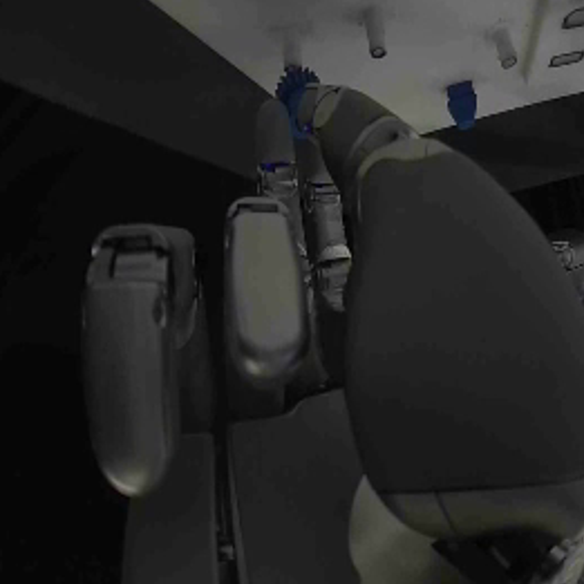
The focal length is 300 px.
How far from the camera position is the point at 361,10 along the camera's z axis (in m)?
0.11

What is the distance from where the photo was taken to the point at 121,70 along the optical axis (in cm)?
14.3

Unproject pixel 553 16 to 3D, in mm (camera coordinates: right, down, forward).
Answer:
(124, -105, 79)

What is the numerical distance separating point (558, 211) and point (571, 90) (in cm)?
102.7

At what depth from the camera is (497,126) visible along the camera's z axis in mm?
223

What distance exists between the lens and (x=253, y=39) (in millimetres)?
125

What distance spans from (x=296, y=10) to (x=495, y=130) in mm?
241

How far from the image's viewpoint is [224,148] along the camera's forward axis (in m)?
0.26

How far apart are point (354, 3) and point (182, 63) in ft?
0.32

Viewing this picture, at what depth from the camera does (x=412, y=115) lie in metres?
0.20

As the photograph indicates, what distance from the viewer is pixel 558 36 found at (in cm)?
9.0

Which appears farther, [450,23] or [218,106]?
[218,106]

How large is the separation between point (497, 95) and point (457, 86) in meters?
0.05

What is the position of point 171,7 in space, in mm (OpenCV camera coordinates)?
(-60, -92, 103)

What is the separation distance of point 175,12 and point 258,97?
8.5 cm

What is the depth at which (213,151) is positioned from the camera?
10.15 inches

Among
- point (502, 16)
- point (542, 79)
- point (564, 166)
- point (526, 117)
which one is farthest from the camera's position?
point (564, 166)

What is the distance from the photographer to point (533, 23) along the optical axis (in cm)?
9.2

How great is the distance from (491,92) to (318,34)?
14.2 cm

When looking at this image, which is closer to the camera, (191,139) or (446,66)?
(446,66)

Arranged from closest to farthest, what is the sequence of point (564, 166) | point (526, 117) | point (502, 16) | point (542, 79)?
point (502, 16)
point (542, 79)
point (526, 117)
point (564, 166)

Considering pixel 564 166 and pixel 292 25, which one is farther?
pixel 564 166

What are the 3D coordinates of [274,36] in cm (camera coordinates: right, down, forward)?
(-1.4, -9.7, 12.5)
